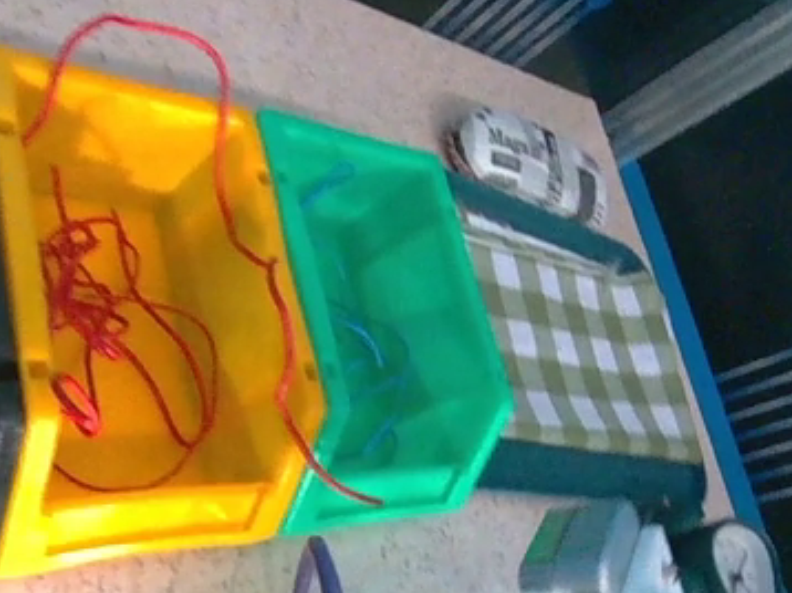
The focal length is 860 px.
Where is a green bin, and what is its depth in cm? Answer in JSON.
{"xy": [394, 315], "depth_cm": 46.4}
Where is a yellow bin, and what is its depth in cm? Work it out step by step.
Position in the image: (129, 144)
Opposite edges: (140, 84), (148, 551)
Size in pixels = sqrt((148 - 140)^2 + (551 - 84)^2) = 467 px
Actual size: about 18.1 cm
Distance = focal length * actual size / size in pixels = 860 * 18.1 / 467 = 33.3 cm
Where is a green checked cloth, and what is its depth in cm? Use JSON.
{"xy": [582, 326], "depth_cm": 62.4}
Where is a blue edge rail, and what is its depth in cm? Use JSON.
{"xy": [728, 443], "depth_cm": 75.0}
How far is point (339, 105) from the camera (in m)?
0.549
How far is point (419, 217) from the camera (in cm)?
45.1
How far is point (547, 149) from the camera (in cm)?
61.9
